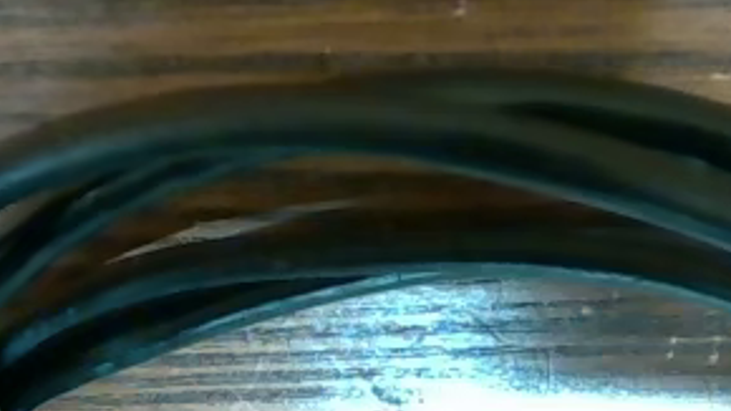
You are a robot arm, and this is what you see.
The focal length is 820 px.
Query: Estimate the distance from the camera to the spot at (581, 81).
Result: approximately 65 millimeters
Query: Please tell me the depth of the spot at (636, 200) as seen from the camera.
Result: approximately 62 millimeters
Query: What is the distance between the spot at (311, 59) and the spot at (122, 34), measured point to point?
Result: approximately 15 millimeters
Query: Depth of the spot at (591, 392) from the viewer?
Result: approximately 79 millimeters
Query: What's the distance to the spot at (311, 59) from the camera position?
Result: approximately 70 millimeters
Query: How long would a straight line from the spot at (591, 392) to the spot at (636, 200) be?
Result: approximately 26 millimeters
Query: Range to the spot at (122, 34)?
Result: approximately 71 millimeters
